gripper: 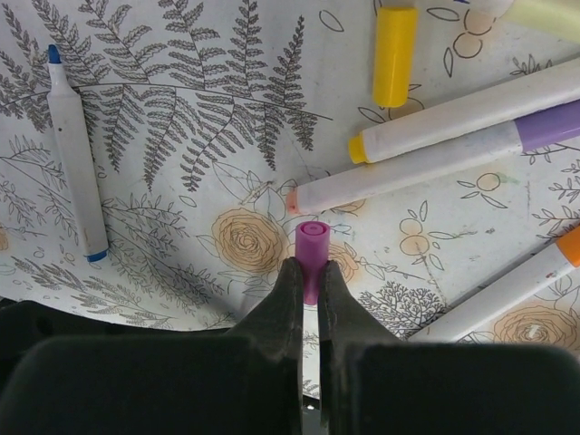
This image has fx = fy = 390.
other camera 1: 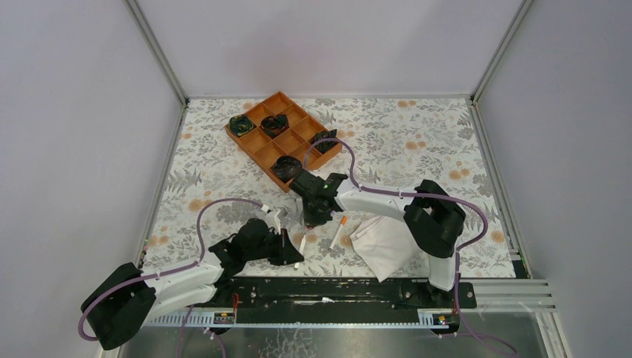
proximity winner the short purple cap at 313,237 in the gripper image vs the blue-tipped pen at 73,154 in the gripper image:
the short purple cap
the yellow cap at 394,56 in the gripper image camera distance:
13 centimeters
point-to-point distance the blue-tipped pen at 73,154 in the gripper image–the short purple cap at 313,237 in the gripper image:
13 centimeters
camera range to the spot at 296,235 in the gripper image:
14 centimeters
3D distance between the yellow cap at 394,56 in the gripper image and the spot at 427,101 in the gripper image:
2 centimeters
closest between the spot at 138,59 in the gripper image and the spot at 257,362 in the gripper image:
the spot at 257,362 in the gripper image
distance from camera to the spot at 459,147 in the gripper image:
14 centimeters
